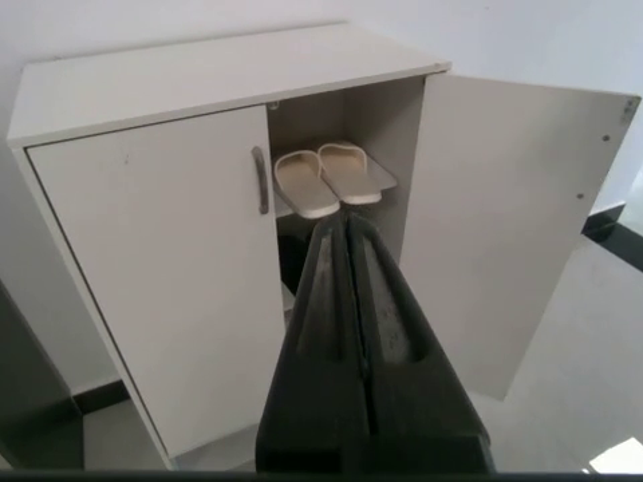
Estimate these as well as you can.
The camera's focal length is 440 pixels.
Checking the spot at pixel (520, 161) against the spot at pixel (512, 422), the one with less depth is the spot at pixel (520, 161).
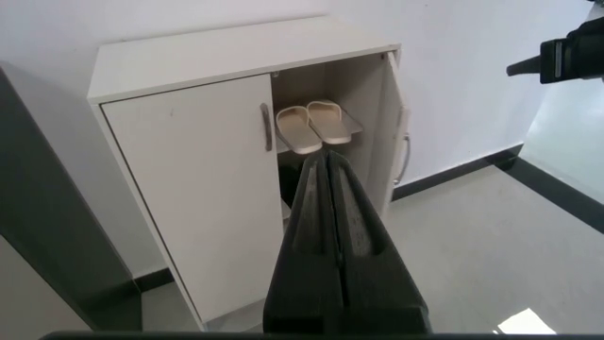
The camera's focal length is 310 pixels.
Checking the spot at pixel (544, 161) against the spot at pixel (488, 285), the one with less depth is the spot at pixel (488, 285).
